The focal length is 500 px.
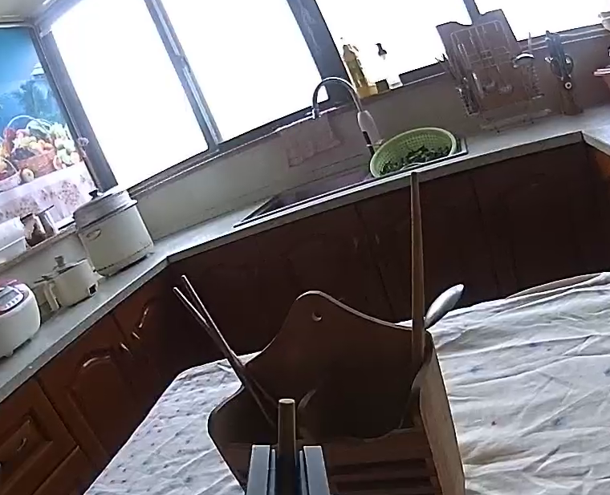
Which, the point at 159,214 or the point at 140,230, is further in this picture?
the point at 159,214

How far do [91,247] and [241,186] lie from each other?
717 millimetres

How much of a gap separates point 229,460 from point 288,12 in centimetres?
213.8

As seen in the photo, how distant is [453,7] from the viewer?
1850 mm

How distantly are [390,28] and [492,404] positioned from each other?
189.3 centimetres

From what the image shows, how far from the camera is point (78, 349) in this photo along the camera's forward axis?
1260 millimetres

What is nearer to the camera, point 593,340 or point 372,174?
point 593,340

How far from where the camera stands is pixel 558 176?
1252 mm

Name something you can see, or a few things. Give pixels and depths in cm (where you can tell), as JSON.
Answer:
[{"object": "wooden utensil holder", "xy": [399, 464], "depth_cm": 26.7}, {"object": "spoon", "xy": [443, 303]}]

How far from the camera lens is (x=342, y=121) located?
1941 mm

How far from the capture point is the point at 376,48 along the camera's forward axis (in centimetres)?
186.1

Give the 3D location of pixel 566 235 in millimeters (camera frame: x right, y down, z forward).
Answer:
(754, -60, 1293)

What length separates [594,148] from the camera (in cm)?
111.7

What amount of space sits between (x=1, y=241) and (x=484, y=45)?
194.4 cm

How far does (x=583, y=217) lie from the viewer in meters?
1.256

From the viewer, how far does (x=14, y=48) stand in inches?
84.52

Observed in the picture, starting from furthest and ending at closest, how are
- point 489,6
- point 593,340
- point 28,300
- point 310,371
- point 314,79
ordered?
1. point 314,79
2. point 489,6
3. point 28,300
4. point 593,340
5. point 310,371

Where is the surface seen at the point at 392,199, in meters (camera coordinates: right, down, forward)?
(0.256, -0.145, 1.434)
